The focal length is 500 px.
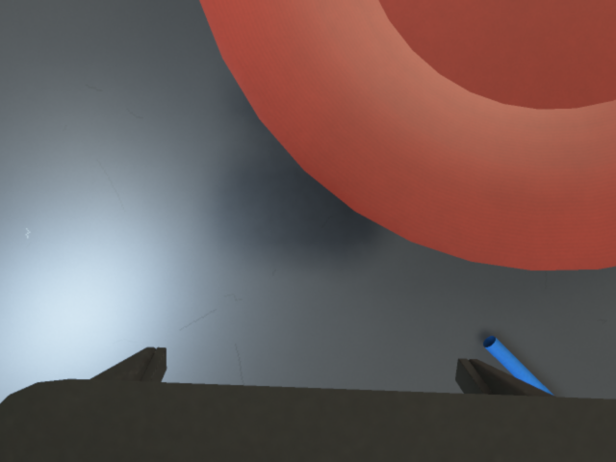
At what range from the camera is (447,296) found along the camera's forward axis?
6.98 inches

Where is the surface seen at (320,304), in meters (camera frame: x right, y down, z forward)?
(0.004, 0.026, 0.175)

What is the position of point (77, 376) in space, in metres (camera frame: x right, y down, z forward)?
(-0.085, 0.054, 0.177)

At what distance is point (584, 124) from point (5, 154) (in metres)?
0.185

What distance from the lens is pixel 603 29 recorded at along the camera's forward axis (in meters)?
0.155

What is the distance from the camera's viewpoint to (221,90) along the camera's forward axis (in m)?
0.156

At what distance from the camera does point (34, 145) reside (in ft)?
0.514

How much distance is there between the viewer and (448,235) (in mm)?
153

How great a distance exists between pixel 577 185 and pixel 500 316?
5.1 centimetres

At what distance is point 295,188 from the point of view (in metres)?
0.165

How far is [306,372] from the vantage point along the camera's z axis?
0.181 m

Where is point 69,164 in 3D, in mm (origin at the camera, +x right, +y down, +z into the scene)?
(-79, -22, 159)

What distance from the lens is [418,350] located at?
18.2 cm

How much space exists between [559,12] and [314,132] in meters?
0.082

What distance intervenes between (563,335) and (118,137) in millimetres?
168

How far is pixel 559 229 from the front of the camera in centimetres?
15.7
